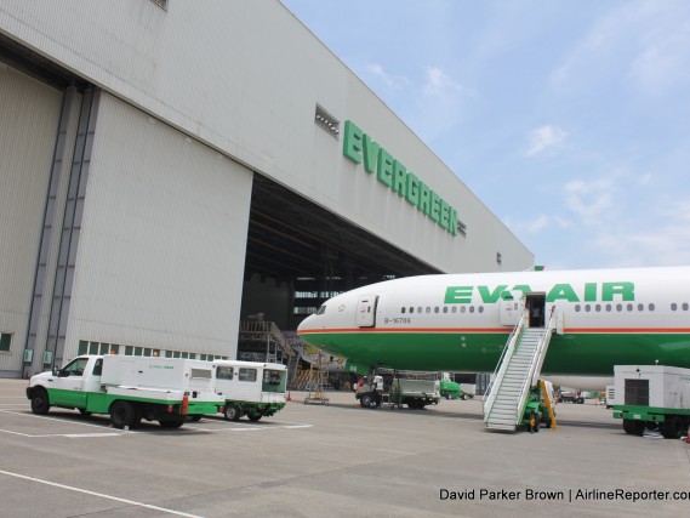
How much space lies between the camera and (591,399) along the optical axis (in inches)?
3126

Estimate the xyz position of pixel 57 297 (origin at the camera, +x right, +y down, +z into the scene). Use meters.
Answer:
(-13.75, 1.86, 29.79)

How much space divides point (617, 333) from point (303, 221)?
98.4 ft

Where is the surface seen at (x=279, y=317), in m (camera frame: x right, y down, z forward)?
(-8.16, 7.24, 78.25)

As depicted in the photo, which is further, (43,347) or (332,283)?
(332,283)

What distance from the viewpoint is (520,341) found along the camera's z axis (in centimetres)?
2489

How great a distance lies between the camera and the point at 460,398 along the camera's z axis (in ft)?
206

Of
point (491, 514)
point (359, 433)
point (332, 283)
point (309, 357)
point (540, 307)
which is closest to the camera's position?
point (491, 514)

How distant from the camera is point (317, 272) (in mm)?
75251

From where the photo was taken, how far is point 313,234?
54697 millimetres

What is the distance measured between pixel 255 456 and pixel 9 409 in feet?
29.6

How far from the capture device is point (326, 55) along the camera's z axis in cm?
4539

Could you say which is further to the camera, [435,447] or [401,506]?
[435,447]

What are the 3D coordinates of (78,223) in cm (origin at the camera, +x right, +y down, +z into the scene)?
(-1279, -169, 2988)

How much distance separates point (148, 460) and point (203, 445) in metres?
2.45

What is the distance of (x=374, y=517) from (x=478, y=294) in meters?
20.7

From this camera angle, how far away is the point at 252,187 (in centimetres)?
4241

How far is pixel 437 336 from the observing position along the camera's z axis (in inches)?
1095

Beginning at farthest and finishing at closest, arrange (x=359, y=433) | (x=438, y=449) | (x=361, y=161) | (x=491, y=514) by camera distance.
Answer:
(x=361, y=161), (x=359, y=433), (x=438, y=449), (x=491, y=514)

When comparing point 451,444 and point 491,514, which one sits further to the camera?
point 451,444

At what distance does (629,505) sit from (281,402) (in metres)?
12.9

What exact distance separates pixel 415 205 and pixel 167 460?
48.7 metres

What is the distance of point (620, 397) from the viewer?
73.0 feet
